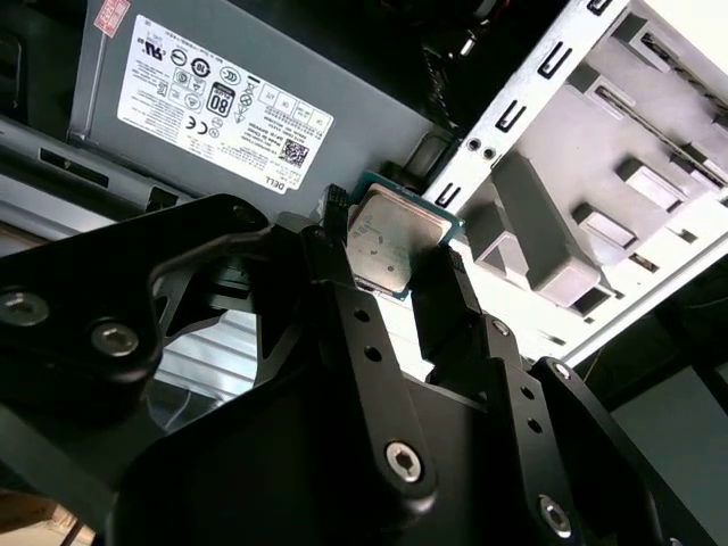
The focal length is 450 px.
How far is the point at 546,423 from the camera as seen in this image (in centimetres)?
8.8

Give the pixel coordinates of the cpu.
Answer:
(391, 241)

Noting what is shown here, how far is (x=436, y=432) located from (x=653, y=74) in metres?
0.339

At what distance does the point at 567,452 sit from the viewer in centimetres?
9.9

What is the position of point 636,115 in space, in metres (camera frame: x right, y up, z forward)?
(0.199, 0.113, 0.323)

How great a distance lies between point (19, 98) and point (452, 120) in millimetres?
176

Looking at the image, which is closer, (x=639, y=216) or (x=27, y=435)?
(x=27, y=435)

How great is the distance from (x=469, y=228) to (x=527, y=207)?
90 millimetres

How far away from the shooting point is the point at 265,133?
18.3cm

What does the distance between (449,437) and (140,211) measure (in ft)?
0.559

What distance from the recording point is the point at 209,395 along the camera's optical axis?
1.901 ft

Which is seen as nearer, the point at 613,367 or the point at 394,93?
the point at 394,93

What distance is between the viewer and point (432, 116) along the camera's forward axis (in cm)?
18.5

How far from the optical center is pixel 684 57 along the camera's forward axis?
0.964 ft

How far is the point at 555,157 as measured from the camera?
348 mm

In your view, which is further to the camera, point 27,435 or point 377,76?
point 377,76

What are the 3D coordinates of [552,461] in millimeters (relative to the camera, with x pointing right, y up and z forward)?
(33, -33, 78)

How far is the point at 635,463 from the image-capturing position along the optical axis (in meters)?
0.090
